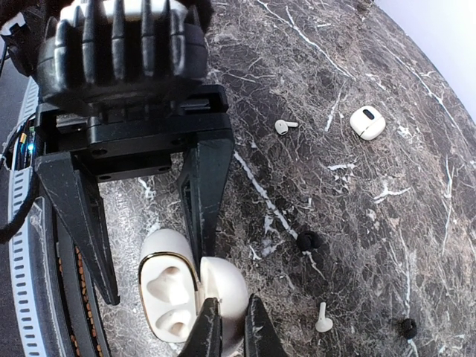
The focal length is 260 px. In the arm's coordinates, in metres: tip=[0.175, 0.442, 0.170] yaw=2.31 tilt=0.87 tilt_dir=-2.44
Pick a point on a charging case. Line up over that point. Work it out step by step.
Charging case: at (174, 294)
Where the gripper would land: (224, 295)
Offset right in the picture ~ -0.022 m
Offset up in the picture ~ 0.005 m
Picture right, in the arm's axes = (cos(yaw), sin(yaw)) = (cos(2.31), sin(2.31)) = (-0.674, 0.739)
Picture up, in the arm's axes = (-sin(yaw), cos(yaw)) = (-0.739, -0.674)
Move = offset right * picture right + offset up * picture up = -0.022 * (-0.674, 0.739) + 0.005 * (-0.739, -0.674) = (0.011, -0.020) m
Target = tip + move = (0.175, 0.442) + (0.011, -0.020) = (0.186, 0.422) m
Length of the move = sqrt(0.011**2 + (-0.020)**2) = 0.023 m
Already lined up (within 0.02 m)? 0.023 >= 0.02, so no
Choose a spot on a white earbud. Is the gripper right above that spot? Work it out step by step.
White earbud: at (281, 126)
Where the gripper would land: (224, 295)
Offset right in the picture ~ 0.068 m
Offset up in the picture ~ 0.194 m
Picture right, in the arm's axes = (cos(yaw), sin(yaw)) = (cos(2.31), sin(2.31)) = (-0.674, 0.739)
Picture up, in the arm's axes = (-sin(yaw), cos(yaw)) = (-0.739, -0.674)
Move = offset right * picture right + offset up * picture up = 0.068 * (-0.674, 0.739) + 0.194 * (-0.739, -0.674) = (-0.189, -0.081) m
Target = tip + move = (0.175, 0.442) + (-0.189, -0.081) = (-0.014, 0.361) m
Length of the move = sqrt((-0.189)**2 + (-0.081)**2) = 0.206 m
Lined up (within 0.02 m)? 0.206 >= 0.02, so no
